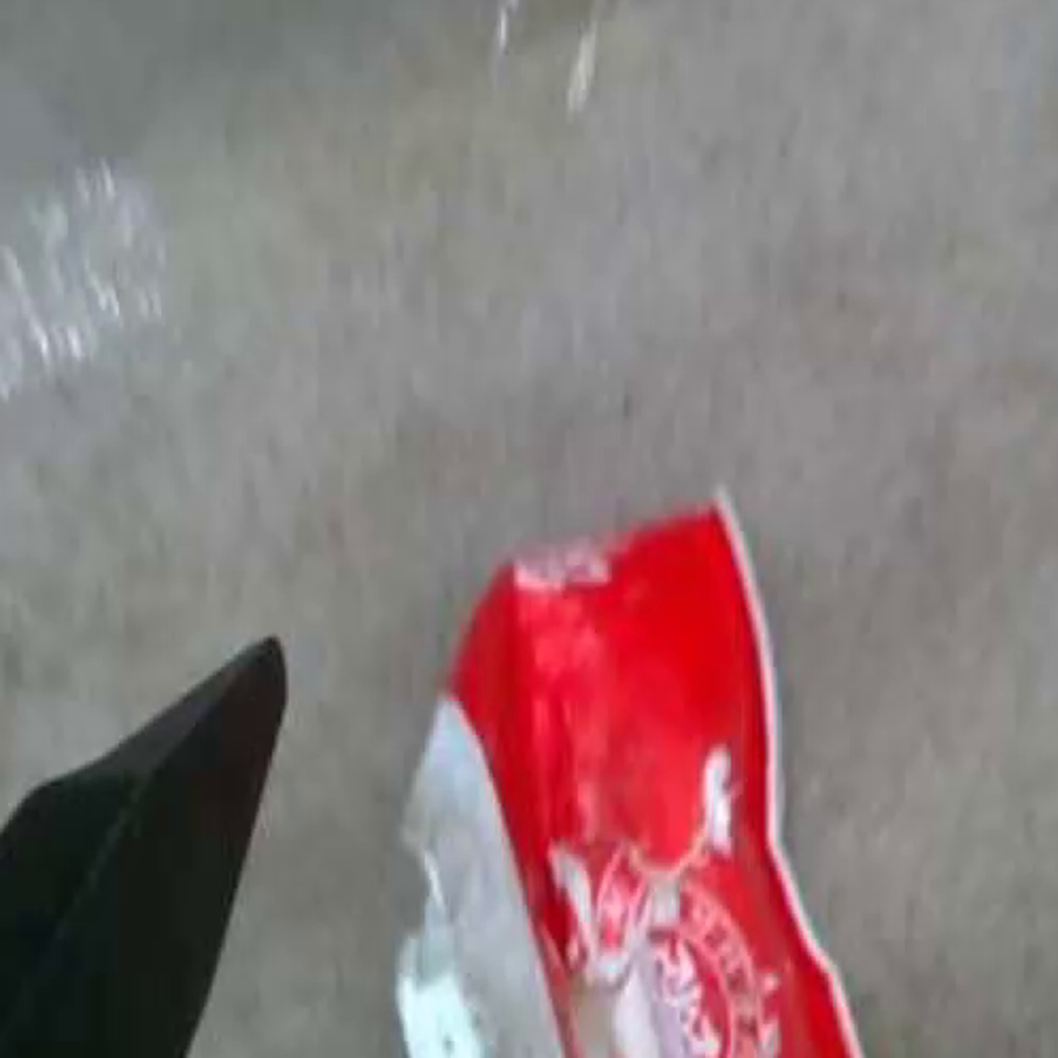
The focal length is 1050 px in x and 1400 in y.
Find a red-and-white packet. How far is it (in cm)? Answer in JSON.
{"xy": [619, 991], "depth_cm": 17.0}
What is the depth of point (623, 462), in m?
0.24
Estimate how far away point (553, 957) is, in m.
0.17
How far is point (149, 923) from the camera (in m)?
0.10
